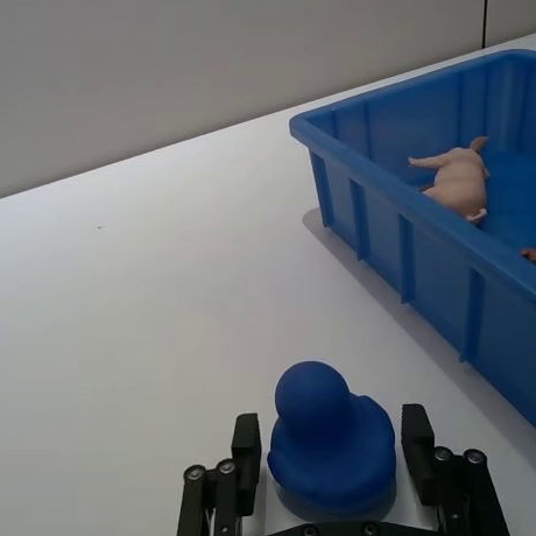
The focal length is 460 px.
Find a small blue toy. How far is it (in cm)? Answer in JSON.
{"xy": [329, 449], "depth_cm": 15.0}
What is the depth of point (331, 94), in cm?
52.5
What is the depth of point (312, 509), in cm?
16.7
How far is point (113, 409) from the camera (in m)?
0.220
